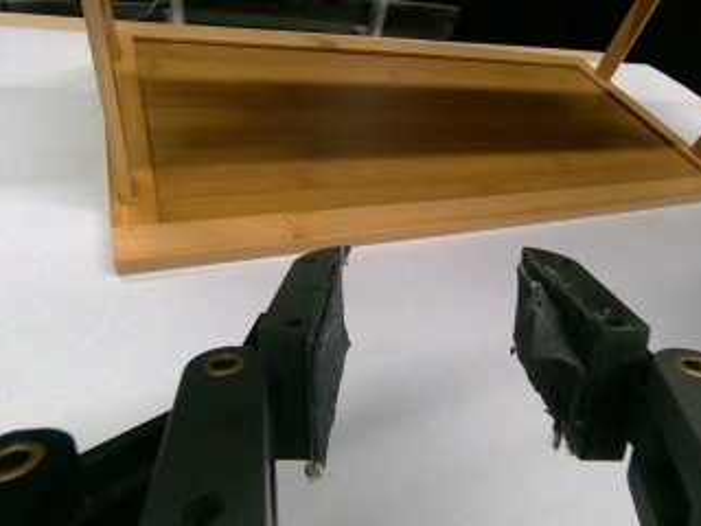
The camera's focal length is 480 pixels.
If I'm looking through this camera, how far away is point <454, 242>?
11 in
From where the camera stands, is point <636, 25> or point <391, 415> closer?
Point <391, 415>
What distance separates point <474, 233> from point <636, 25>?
13 in
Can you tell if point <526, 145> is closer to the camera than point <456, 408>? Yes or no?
No
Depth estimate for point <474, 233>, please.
11 in
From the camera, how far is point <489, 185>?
12 in
